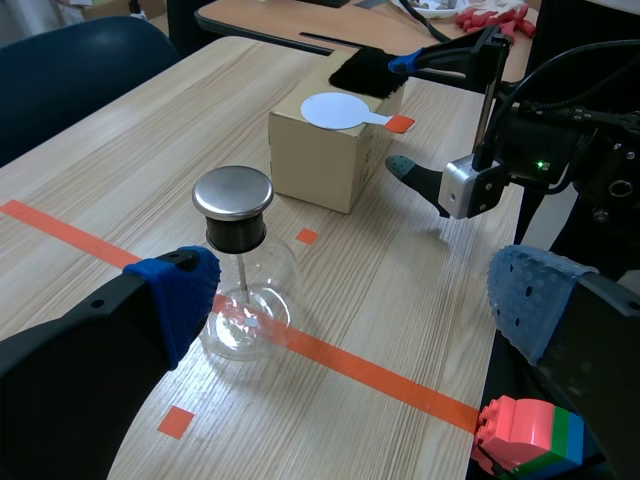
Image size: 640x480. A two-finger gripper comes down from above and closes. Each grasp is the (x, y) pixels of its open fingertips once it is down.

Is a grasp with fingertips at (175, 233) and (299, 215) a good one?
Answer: Yes

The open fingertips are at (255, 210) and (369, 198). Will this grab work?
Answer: No

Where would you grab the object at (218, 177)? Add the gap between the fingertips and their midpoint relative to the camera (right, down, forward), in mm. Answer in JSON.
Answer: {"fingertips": [[184, 231], [291, 215]], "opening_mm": 70, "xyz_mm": [-56, -16, 261]}

